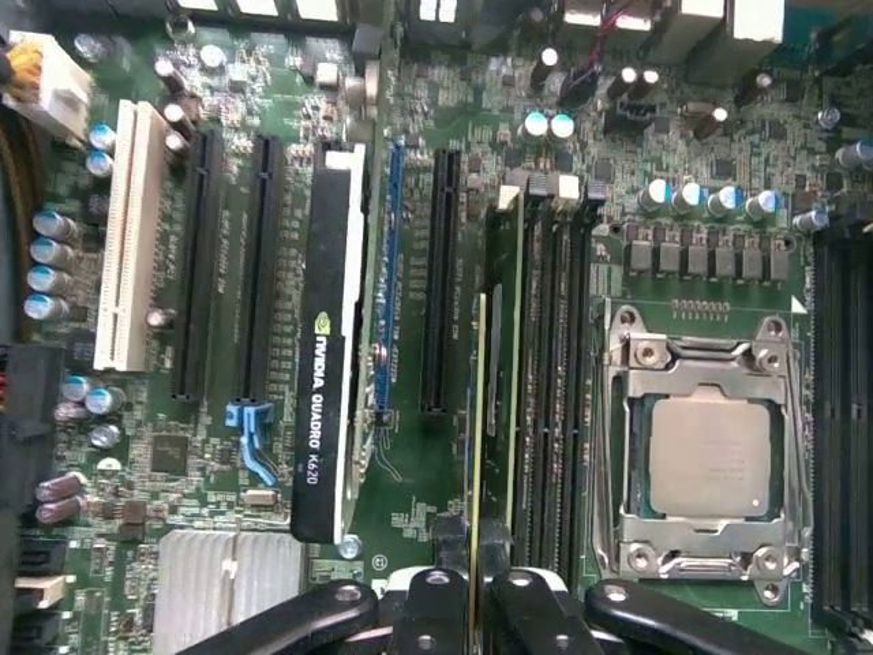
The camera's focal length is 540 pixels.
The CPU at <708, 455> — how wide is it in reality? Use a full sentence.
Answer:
The physical width of the CPU at <708, 455> comes out to 1.7 inches.
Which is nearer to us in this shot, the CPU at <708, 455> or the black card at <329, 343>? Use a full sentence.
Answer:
From the camera's viewpoint, the closer of the CPU at <708, 455> and the black card at <329, 343> is the black card.
